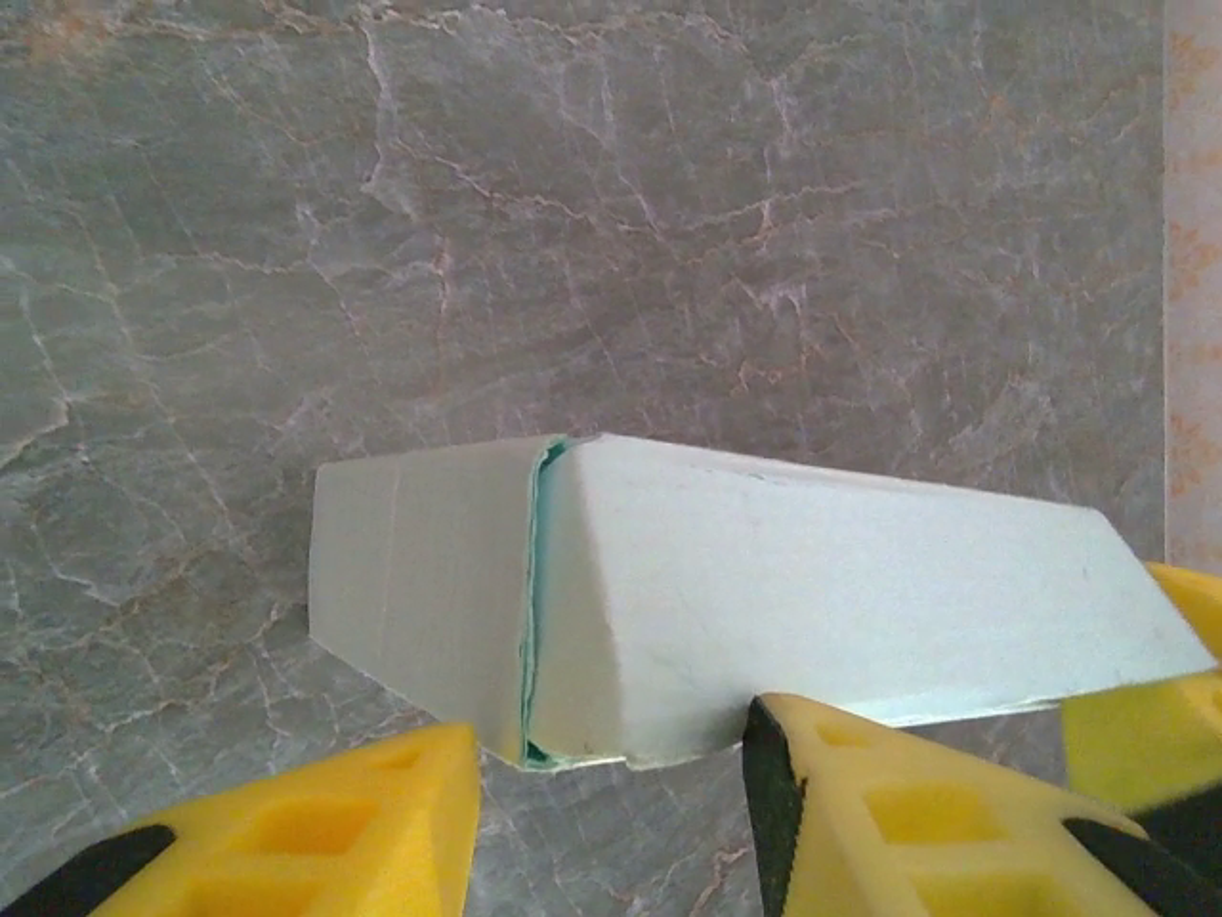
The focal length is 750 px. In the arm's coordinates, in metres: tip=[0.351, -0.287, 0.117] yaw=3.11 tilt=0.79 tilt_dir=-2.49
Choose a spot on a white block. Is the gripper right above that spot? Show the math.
White block: at (596, 606)
Where the gripper would land: (611, 738)
Gap right in the image: about -0.003 m
Gap up in the image: about 0.017 m
Image right, in the arm's axes = (cos(yaw), sin(yaw)) = (cos(3.11), sin(3.11)) = (-1.000, 0.032)
Image up, in the arm's axes = (-sin(yaw), cos(yaw)) = (-0.032, -1.000)
Move = gap right * image right + gap up * image up = -0.003 * (-1.000, 0.032) + 0.017 * (-0.032, -1.000) = (0.002, -0.017) m
Target = tip + move = (0.351, -0.287) + (0.002, -0.017) = (0.353, -0.304) m
Length of the move = sqrt(0.002^2 + (-0.017)^2) = 0.017 m
Lined up (within 0.02 m)? 0.017 < 0.02, so yes
